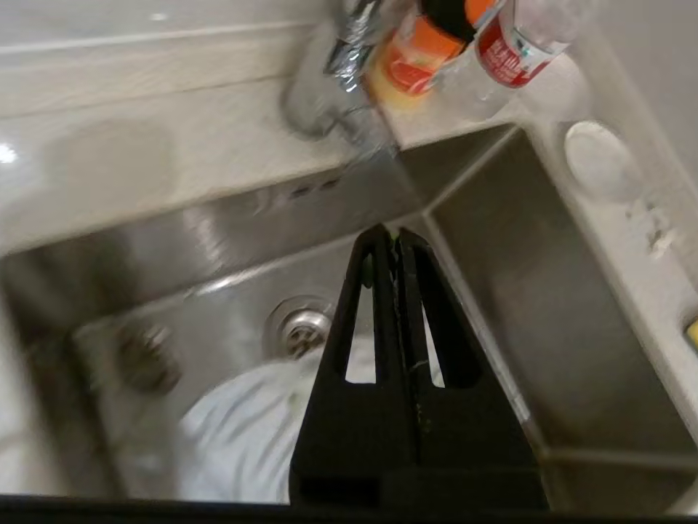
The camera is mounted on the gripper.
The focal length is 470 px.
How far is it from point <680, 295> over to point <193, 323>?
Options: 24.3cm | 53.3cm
53.3cm

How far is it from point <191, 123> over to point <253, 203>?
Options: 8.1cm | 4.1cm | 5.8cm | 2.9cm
8.1cm

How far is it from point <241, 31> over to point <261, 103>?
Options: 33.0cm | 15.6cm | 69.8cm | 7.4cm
7.4cm

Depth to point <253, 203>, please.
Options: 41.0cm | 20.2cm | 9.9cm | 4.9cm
41.0cm

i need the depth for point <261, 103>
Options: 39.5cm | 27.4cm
39.5cm

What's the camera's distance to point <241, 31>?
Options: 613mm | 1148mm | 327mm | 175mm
327mm

